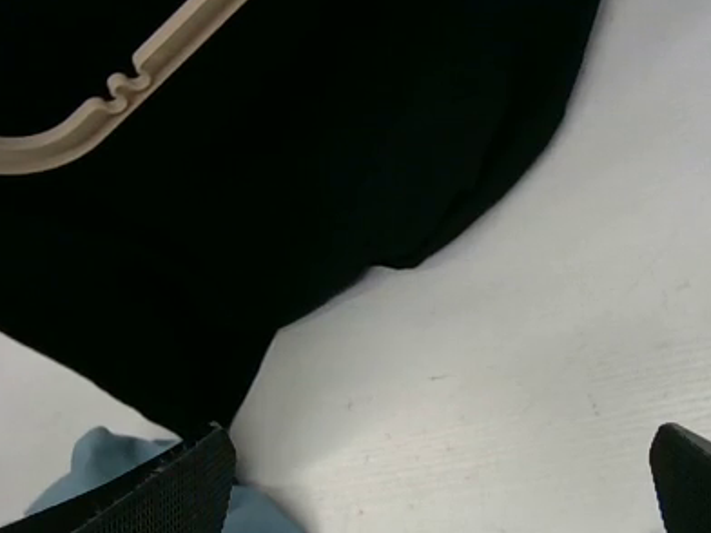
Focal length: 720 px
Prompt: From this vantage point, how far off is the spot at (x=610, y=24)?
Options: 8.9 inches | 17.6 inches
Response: 17.6 inches

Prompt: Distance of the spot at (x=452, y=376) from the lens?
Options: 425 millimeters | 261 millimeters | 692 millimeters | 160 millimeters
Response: 425 millimeters

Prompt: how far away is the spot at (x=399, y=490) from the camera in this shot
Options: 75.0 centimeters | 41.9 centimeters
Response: 41.9 centimeters

